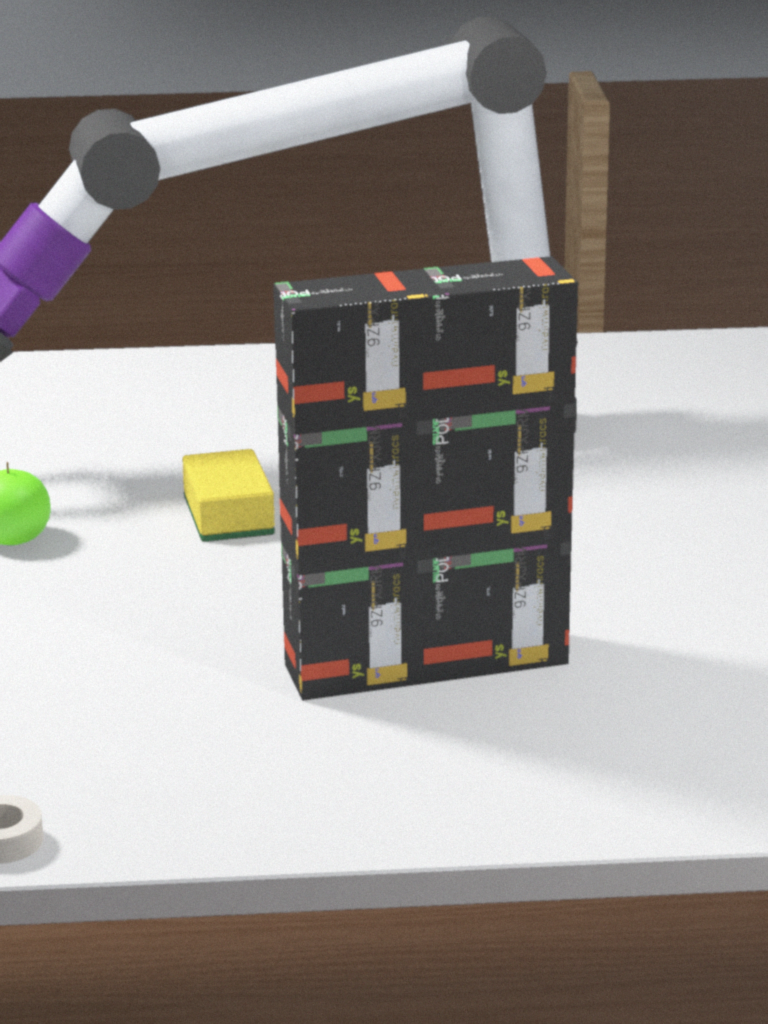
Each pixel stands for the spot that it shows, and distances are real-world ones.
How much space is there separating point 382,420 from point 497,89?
1.507 feet

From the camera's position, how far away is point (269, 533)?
2.123 meters

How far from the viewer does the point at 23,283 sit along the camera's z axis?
6.971 feet

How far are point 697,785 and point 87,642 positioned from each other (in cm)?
49.3

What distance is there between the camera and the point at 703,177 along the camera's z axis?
224.66 inches

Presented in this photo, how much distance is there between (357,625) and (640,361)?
709 mm

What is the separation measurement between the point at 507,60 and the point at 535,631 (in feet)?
1.703

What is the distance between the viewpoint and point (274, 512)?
2165 millimetres

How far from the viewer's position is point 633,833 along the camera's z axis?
1.702 meters

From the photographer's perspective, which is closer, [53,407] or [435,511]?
[435,511]

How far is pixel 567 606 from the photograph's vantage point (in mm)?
1894

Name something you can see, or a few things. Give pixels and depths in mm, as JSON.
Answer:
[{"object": "box", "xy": [425, 473], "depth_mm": 1818}]

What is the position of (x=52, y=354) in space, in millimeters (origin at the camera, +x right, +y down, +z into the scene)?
(-324, -154, 2501)

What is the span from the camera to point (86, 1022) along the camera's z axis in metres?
2.893

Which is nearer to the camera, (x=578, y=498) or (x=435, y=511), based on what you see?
(x=435, y=511)

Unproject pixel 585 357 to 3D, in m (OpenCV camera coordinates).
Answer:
(0.196, -0.150, 2.481)

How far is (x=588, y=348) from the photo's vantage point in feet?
8.210

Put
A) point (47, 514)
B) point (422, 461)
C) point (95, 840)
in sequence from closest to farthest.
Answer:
1. point (95, 840)
2. point (422, 461)
3. point (47, 514)
